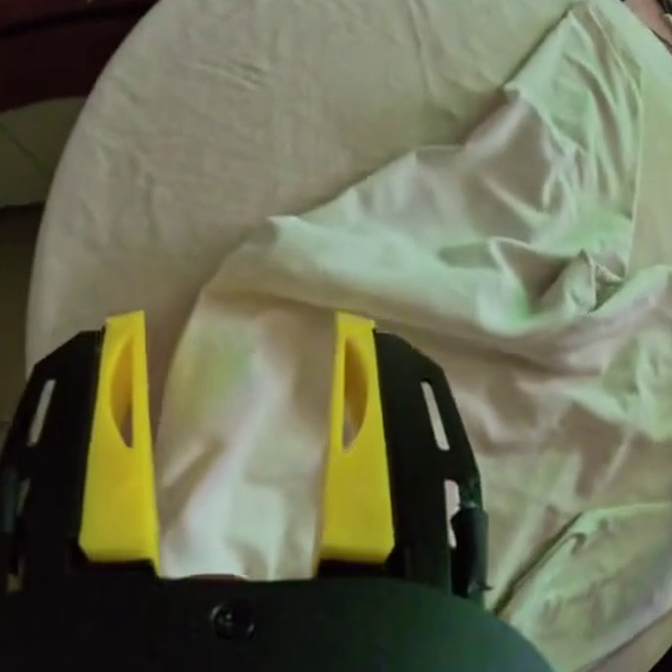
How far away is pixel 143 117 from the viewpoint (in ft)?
0.552

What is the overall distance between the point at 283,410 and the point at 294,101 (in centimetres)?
16.4

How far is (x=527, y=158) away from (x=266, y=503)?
0.784 feet

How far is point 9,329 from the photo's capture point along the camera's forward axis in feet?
2.212

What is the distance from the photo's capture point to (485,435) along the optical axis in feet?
0.673

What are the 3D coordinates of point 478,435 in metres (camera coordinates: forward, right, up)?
(0.204, 0.078, -0.053)

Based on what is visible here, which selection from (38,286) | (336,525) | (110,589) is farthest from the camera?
(38,286)

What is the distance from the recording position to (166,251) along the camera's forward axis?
168 millimetres

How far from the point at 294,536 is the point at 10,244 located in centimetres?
95.6

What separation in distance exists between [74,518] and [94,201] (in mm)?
161

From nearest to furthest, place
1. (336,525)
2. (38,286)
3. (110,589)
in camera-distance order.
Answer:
(110,589) < (336,525) < (38,286)

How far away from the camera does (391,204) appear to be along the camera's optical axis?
7.73 inches

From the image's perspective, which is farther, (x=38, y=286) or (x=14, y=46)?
(x=14, y=46)

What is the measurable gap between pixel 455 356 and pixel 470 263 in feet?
0.166

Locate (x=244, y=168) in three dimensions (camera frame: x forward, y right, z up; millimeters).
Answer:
(181, -43, 85)

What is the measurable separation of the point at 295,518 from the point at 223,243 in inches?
5.27

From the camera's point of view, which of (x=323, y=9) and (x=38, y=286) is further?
(x=323, y=9)

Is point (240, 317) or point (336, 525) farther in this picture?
point (240, 317)

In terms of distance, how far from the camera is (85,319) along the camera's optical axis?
0.507 feet

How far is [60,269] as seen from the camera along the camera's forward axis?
15.2 centimetres

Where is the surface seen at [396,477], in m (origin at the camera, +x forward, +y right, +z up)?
(0.078, 0.013, -0.029)

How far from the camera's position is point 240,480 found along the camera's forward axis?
15.5 centimetres

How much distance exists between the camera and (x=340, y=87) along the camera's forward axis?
7.95 inches
